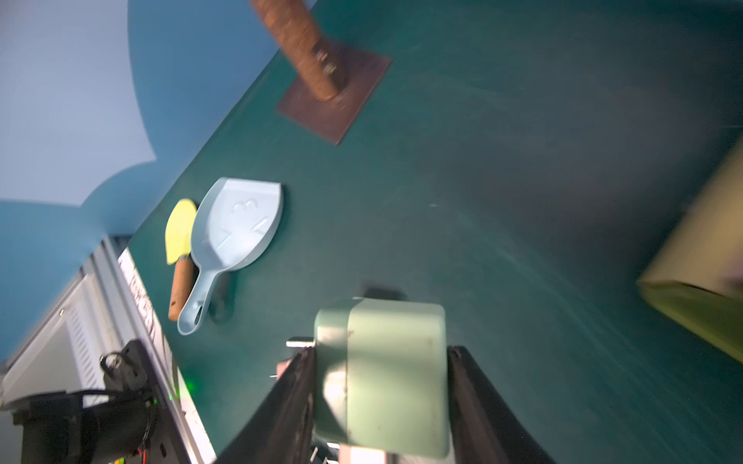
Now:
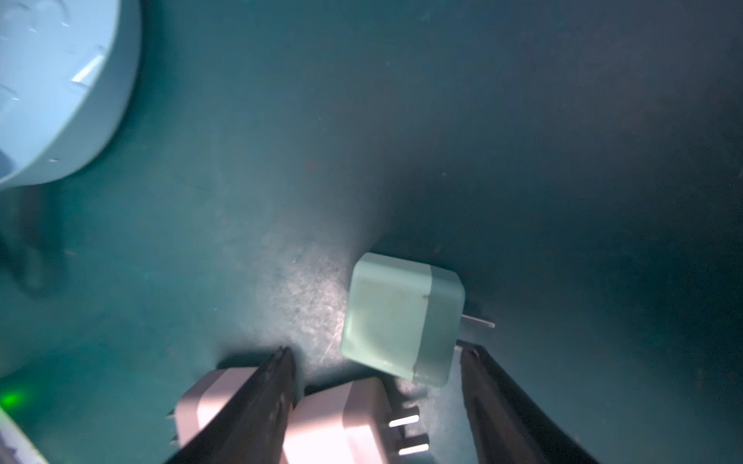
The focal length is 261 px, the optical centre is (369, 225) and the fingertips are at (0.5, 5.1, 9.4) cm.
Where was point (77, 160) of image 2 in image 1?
[250, 260]
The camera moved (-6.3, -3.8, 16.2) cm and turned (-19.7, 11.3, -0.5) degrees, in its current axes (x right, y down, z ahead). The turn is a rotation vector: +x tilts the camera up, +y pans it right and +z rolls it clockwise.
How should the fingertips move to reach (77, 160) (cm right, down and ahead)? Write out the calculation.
Same point in image 1: (250, 260)
Lens distortion: small
Without the rotation = (250, 260) rotated by (19.7, -11.3, 0.5) degrees = (178, 166)
Parallax in x = 178 - 77 = 101 px
Pixels from centre = 178 - 369 = -191 px
Depth = (focal length * move right - pixels from centre * move ahead) / parallax = (261 * (-6.3) - (-191) * 16.2) / 101 = (-1644.3 - (-3094.2)) / 101 = 1449.9 / 101 = 14.4 cm
Right of the camera: about -16.2 cm
Down from the camera: about -3.3 cm
From the fingertips = (right, down, depth) - fingertips = (-16.2, -3.3, 14.4) - (0.5, 5.1, 9.4) = (-16.7, -8.4, 5.0) cm
Between the fingers? no
